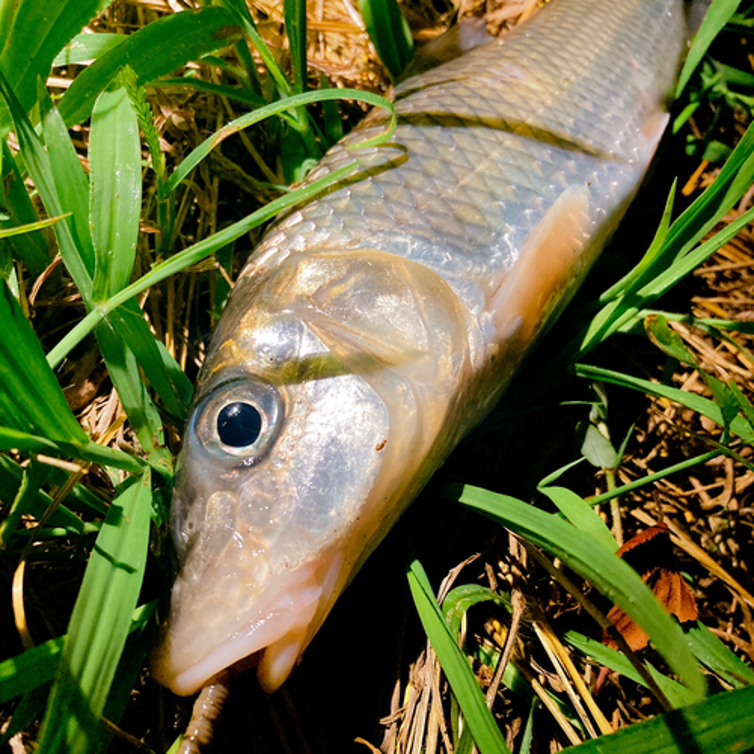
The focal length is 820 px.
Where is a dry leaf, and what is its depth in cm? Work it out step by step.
Pixel: (656, 579)
Edges: (641, 649), (662, 524)
Size in the image = √((662 − 641)² + (649 − 524)²) = 127 px
Real size ≈ 2.1 cm
Distance = focal length × real size / size in the image = 820 × 2.1 / 127 = 13.6 cm
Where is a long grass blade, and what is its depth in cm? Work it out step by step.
Pixel: (189, 258)
Edges: (47, 355), (349, 165)
Size in the image = √((349 − 47)² + (355 − 165)²) = 357 px
Real size ≈ 5.0 cm
Distance = focal length × real size / size in the image = 820 × 5.0 / 357 = 11.5 cm
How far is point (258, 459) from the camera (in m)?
0.112
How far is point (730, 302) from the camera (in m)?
0.163
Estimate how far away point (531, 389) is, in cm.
14.4
